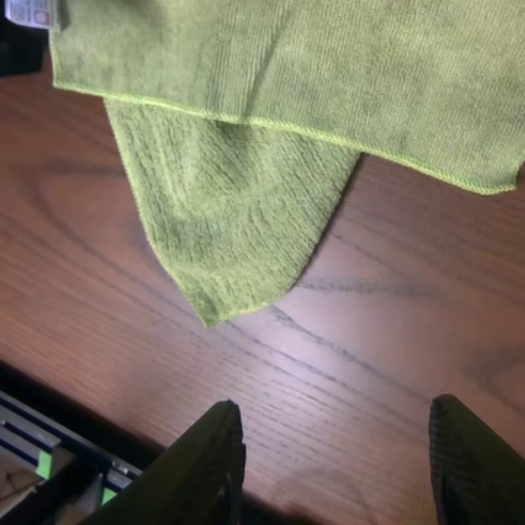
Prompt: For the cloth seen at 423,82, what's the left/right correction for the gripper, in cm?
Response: 4.7 cm to the right

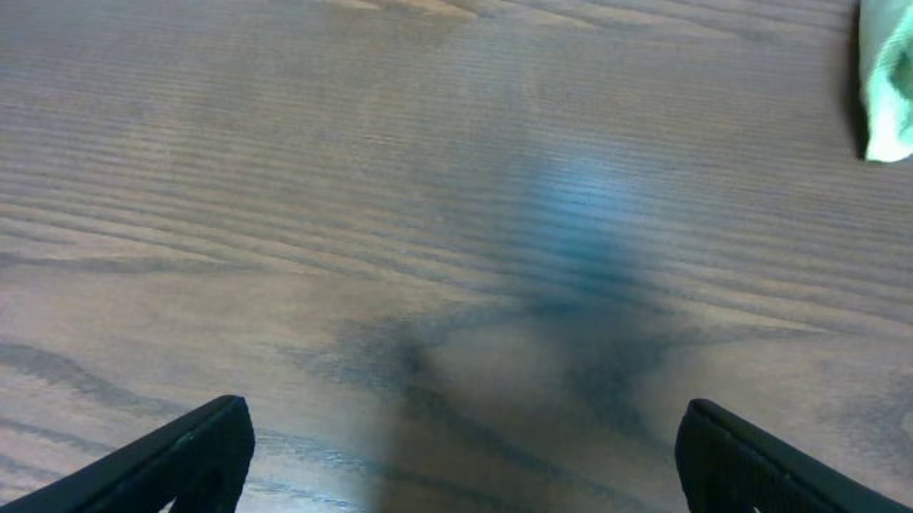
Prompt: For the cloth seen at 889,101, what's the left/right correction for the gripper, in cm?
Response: 22.5 cm to the right

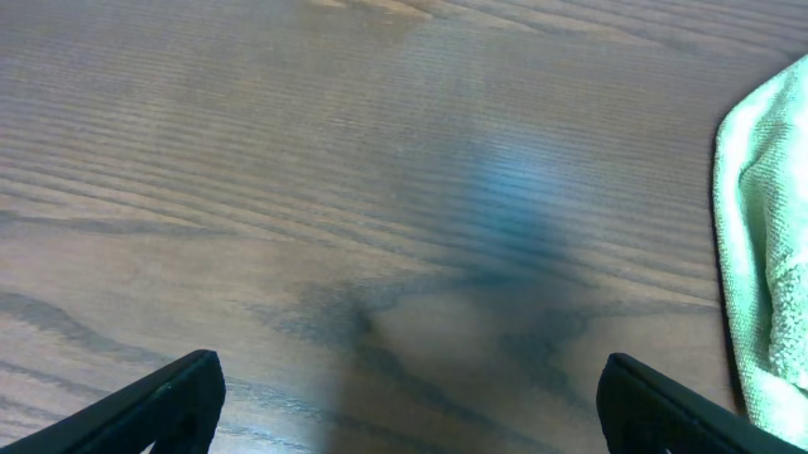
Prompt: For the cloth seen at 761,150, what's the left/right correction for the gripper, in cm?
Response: 20.0 cm to the right

